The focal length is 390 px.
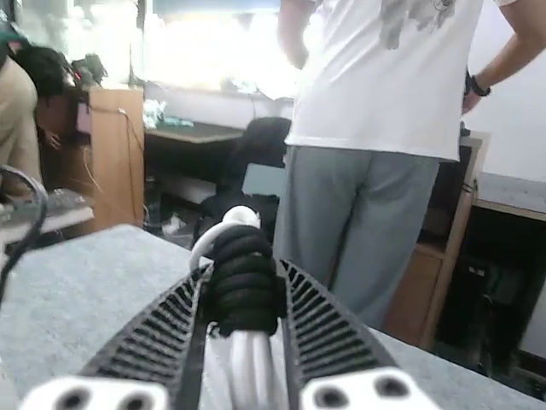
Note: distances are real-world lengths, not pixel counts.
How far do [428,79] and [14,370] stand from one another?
0.74 meters

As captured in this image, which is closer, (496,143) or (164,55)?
(496,143)

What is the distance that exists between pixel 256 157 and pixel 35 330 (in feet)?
4.41

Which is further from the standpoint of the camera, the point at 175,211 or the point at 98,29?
the point at 98,29

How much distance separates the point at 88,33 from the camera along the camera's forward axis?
9.110 feet

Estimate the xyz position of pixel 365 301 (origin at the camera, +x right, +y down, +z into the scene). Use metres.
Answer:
(0.224, 0.233, 0.895)

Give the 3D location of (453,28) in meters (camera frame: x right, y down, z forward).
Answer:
(0.321, -0.296, 0.675)

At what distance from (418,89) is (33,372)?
2.319ft

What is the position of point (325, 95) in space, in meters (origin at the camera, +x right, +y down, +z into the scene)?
(0.110, -0.200, 0.746)

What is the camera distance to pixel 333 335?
0.10 meters

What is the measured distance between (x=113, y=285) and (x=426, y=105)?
2.026 ft

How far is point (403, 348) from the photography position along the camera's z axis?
1.794 ft

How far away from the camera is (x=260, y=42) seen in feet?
7.50

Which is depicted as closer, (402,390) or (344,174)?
(402,390)

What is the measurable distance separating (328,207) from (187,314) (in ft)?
2.43

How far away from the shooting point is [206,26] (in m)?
2.48

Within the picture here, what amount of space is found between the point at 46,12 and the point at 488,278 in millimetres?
3175

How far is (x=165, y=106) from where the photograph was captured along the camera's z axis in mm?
2795

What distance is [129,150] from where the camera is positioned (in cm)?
181.7

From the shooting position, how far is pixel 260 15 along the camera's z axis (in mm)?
2252

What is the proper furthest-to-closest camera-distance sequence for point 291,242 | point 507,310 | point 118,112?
point 118,112, point 507,310, point 291,242

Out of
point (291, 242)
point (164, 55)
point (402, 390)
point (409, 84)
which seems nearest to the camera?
point (402, 390)

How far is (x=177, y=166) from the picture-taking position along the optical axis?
90.65 inches
